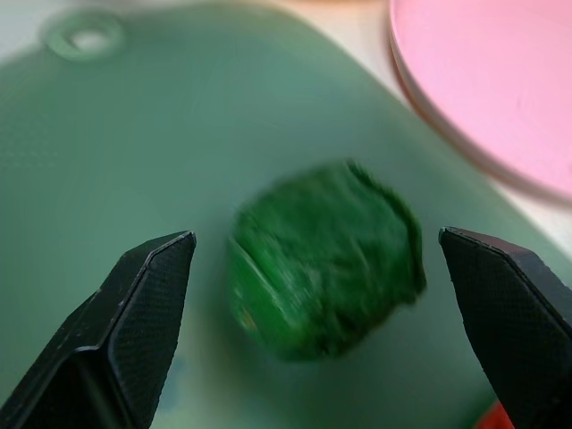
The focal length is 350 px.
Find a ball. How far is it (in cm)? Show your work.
Position in the image: (326, 254)
Edge pixels: (237, 321), (401, 200)
Span in the image = sqrt((401 - 237)**2 + (321 - 200)**2) = 204 px
True span ~ 5.9 cm
Depth = focal length * true span / span in the image = 350 * 5.9 / 204 = 10.1 cm
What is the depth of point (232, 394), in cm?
8.8
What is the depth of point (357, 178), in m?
0.108
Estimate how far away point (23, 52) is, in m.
0.167
